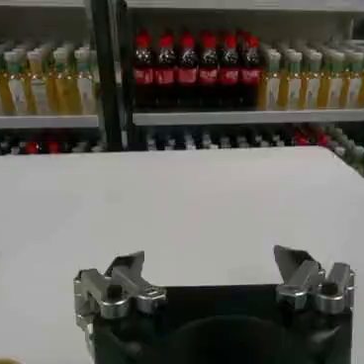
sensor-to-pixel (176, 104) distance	113 centimetres
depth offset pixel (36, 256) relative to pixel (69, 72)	-71 centimetres
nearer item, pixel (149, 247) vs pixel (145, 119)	pixel (149, 247)
